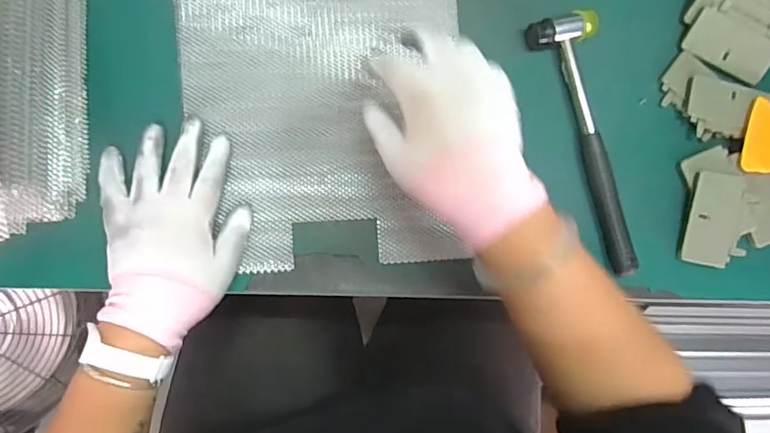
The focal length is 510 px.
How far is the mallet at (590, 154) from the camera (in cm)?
46.5
